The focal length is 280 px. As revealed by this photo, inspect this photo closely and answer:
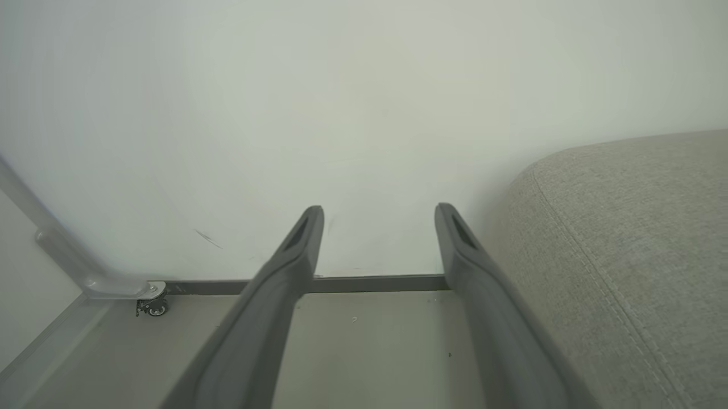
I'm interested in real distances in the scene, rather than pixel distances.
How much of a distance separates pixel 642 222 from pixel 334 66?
12.61 inches

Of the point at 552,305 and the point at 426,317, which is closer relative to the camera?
the point at 552,305

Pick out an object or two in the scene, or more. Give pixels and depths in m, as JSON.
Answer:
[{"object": "seat", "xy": [625, 256], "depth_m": 0.177}]

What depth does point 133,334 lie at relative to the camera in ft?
1.95

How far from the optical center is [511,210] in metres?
0.30

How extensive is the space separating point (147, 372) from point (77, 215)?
0.35 meters

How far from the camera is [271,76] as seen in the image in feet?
1.14

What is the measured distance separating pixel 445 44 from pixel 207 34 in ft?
0.91

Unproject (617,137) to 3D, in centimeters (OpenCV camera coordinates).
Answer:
(31.4, -7.7, 33.9)

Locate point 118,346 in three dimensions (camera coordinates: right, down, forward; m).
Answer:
(-0.532, 0.317, 0.577)

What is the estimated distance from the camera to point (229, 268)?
0.60 meters

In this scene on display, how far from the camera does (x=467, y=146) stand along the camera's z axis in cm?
37.2

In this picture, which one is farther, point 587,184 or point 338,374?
point 338,374

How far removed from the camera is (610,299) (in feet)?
0.56

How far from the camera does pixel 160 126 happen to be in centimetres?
41.0

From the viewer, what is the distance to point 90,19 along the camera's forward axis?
12.92 inches

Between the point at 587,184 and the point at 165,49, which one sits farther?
the point at 165,49

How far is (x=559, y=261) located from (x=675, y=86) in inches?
10.80
